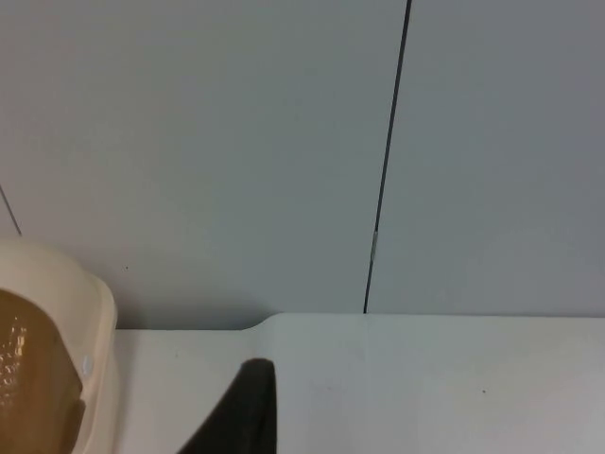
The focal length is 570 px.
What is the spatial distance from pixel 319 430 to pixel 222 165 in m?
0.301

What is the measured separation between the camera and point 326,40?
1.547 ft

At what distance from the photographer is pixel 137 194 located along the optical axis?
0.601 m

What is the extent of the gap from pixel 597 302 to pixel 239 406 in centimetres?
74.1

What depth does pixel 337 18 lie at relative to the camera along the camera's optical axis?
1.503 ft

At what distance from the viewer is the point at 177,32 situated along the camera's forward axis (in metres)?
0.470

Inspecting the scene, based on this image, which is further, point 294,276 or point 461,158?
point 294,276

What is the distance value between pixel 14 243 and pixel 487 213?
45.9 cm

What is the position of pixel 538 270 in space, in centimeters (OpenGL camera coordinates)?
(27.9, -3.2, -68.4)

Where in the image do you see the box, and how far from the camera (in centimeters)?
(77, 323), 49.4 centimeters

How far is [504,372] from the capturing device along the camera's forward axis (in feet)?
2.253

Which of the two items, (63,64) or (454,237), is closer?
(63,64)

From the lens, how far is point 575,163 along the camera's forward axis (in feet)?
1.855

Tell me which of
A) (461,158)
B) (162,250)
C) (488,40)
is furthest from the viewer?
(162,250)

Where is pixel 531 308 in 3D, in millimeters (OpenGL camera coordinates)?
(293, -83, -738)

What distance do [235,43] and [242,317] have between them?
0.383 meters

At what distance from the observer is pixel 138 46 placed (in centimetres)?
48.0

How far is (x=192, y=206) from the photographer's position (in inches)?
24.13
